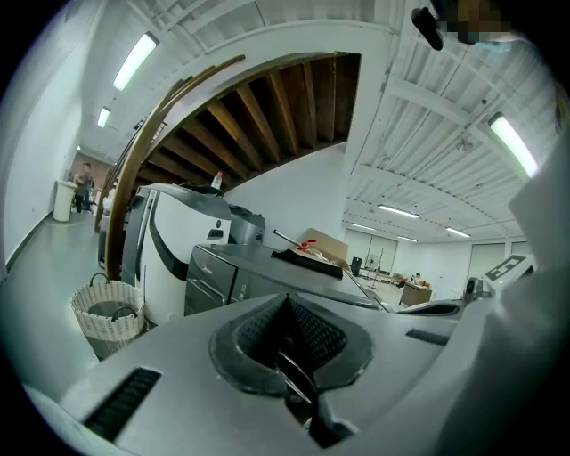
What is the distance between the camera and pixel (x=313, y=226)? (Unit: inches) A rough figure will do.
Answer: 70 inches
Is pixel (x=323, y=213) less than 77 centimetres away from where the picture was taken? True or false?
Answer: false
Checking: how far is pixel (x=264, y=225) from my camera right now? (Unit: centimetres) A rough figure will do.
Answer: 162 centimetres
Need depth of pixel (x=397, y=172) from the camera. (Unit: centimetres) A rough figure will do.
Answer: 191 centimetres
